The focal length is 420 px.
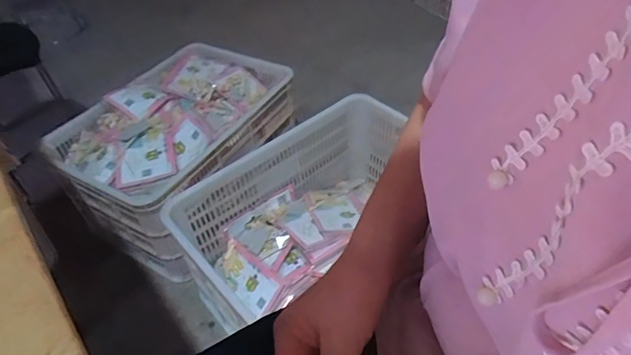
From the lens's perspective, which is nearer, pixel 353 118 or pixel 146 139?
pixel 146 139

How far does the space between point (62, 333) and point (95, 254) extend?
38.11 inches

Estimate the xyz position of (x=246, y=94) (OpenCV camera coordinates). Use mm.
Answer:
(-196, -237, 1204)

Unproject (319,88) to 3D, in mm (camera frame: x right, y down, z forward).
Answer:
(15, -363, 1730)

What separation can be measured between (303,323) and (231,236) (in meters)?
0.79

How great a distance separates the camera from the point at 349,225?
1.05 meters

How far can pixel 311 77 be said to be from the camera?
1.70m

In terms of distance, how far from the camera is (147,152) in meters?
1.01

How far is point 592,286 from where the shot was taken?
0.15 metres

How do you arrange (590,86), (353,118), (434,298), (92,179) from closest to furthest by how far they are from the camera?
1. (590,86)
2. (434,298)
3. (92,179)
4. (353,118)

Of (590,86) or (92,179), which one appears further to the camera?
(92,179)

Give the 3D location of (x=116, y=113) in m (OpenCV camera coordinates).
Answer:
(-0.491, -0.158, 1.046)

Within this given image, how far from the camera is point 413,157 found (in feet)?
1.21

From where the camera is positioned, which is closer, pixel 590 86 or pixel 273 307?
pixel 590 86

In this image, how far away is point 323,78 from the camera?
1.75 metres

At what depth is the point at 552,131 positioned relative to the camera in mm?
202

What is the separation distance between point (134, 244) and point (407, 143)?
0.89m

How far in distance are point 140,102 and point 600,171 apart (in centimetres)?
106.2

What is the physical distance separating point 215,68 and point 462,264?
108.6 centimetres

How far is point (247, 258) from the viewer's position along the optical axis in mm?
1019

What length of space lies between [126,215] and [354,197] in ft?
1.93

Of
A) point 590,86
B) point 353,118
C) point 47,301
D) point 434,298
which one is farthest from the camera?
point 353,118

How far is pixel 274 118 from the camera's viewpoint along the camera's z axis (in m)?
1.20
